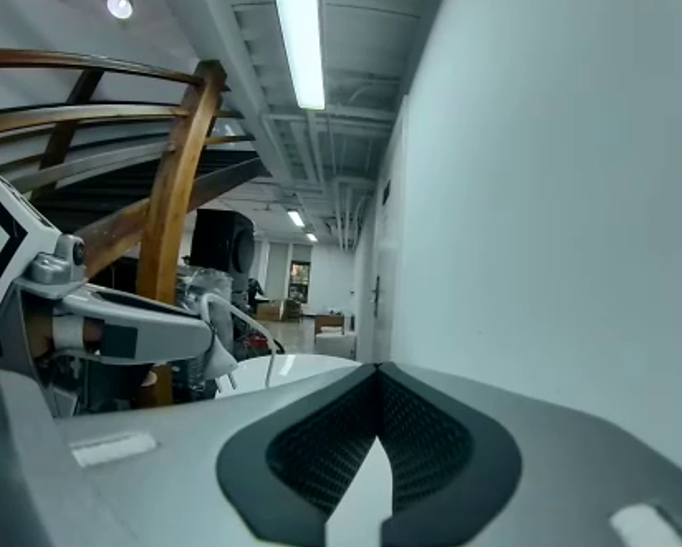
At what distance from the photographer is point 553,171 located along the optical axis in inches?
9.16

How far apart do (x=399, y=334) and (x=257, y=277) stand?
3544mm

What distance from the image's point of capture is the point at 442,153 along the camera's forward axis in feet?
2.09

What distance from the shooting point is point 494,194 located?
0.38 metres

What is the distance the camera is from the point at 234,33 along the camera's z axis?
3.550 feet

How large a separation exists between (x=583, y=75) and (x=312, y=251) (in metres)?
4.02

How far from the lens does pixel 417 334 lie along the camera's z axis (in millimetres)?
792

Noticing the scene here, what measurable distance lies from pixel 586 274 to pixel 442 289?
0.42m

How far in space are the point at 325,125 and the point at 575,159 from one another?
1897mm

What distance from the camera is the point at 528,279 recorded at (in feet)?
0.95

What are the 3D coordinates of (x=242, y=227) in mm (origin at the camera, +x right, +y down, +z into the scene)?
(-1066, -472, 2635)

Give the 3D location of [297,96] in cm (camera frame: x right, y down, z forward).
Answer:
(-30.6, -108.5, 135.4)

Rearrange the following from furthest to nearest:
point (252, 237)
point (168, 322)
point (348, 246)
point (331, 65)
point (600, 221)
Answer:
point (348, 246) → point (252, 237) → point (331, 65) → point (600, 221) → point (168, 322)

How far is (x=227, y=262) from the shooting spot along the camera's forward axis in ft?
7.96

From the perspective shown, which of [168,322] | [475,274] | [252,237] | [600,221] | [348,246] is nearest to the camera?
[168,322]

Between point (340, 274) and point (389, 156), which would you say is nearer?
point (389, 156)

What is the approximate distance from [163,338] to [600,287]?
1.206ft

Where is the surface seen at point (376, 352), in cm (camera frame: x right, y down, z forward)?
(24.7, 57.2, 178.0)

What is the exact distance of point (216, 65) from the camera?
116.5cm

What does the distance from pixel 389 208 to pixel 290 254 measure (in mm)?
2817

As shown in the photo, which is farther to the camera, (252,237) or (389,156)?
(252,237)

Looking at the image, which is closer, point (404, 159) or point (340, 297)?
point (404, 159)

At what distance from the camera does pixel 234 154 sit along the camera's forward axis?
270.7cm
